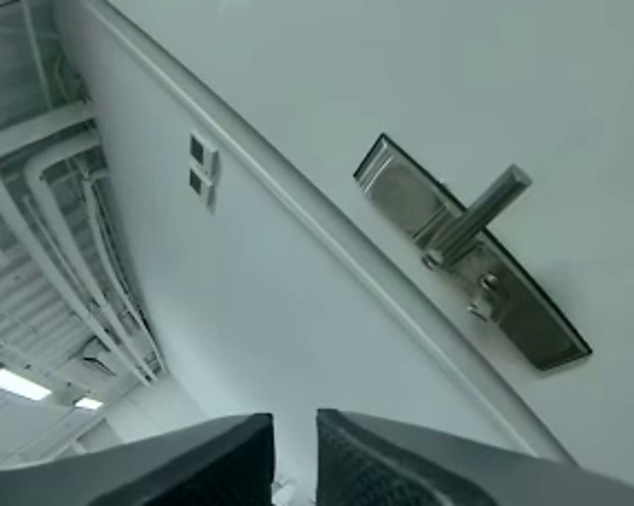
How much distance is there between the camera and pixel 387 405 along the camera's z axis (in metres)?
0.838

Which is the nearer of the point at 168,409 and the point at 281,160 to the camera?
the point at 281,160

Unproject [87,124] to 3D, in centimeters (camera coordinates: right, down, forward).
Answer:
(-104.0, -59.0, 127.4)

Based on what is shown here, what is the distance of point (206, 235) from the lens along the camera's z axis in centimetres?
103.7

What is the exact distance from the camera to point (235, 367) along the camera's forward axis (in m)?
1.711

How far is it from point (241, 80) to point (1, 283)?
229.9cm

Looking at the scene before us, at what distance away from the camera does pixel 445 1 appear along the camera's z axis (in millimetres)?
268

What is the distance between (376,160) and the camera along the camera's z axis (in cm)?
41.3

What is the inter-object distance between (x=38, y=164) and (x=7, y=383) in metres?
2.325

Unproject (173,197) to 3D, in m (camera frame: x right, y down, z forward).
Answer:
(-0.484, -0.188, 1.062)

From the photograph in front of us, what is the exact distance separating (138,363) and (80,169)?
3338 millimetres

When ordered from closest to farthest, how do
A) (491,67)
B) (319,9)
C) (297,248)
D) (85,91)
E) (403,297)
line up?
(491,67), (319,9), (403,297), (297,248), (85,91)

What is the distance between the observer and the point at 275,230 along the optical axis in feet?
2.481

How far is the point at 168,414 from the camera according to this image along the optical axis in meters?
4.501

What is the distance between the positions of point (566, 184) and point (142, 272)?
7.532 ft

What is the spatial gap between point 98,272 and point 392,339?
7.681 feet

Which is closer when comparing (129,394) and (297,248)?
(297,248)

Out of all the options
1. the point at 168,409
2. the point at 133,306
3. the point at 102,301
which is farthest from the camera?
the point at 168,409

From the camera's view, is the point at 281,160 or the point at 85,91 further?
the point at 85,91

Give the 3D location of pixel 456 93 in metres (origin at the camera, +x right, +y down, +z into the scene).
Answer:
(0.144, -0.162, 0.315)

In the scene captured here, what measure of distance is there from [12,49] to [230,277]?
1360 mm

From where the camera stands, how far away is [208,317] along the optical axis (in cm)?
150.7

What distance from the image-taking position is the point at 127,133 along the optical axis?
3.459 ft
